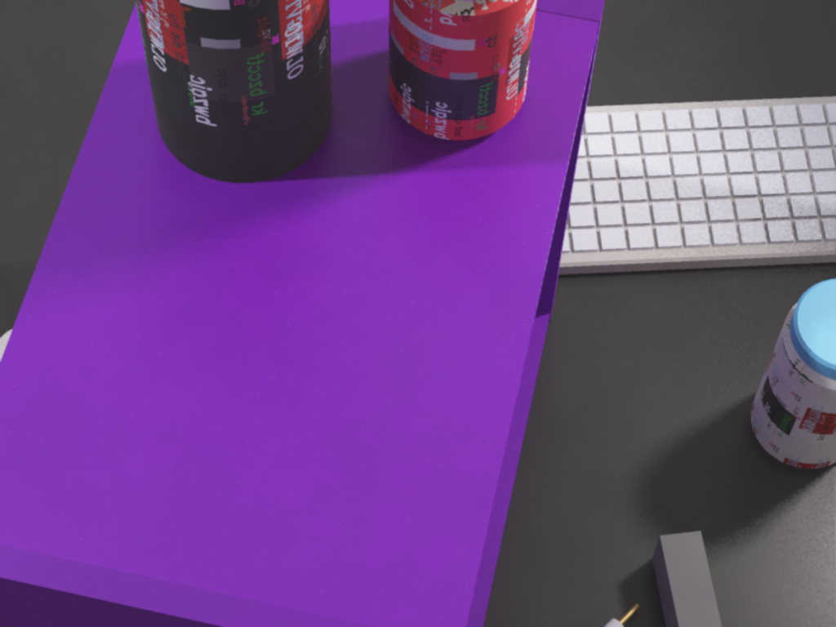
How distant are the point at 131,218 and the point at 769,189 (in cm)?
53.7

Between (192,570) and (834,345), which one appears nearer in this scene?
(192,570)

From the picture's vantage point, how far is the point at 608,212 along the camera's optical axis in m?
1.27

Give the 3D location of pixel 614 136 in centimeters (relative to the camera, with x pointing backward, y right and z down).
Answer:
(-130.1, 13.7, -12.3)

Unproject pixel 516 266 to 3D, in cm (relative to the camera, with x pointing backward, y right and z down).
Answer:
(-89.2, 4.7, -2.2)

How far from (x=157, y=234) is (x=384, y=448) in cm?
15.7

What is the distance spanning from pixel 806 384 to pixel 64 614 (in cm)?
48.1

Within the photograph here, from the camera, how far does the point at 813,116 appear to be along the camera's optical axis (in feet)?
4.30

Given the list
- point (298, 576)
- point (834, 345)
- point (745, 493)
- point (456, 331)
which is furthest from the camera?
point (745, 493)

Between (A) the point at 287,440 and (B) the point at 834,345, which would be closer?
(A) the point at 287,440

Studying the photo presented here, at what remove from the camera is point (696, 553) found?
3.694 feet

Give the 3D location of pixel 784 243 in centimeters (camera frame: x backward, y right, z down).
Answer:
(-126.2, 24.8, -4.7)

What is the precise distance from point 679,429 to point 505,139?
0.35 meters

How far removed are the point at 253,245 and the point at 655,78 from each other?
533mm

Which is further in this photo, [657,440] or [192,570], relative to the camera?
[657,440]

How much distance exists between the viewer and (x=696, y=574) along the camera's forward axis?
1.12 meters

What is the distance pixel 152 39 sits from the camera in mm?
841

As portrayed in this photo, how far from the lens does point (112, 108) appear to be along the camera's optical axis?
93.2cm

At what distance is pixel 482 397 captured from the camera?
85.7 cm

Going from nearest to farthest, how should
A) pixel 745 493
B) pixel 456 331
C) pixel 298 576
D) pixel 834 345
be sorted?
1. pixel 298 576
2. pixel 456 331
3. pixel 834 345
4. pixel 745 493

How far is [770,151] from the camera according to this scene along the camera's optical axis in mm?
1295

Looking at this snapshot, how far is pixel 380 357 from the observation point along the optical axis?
2.841 ft
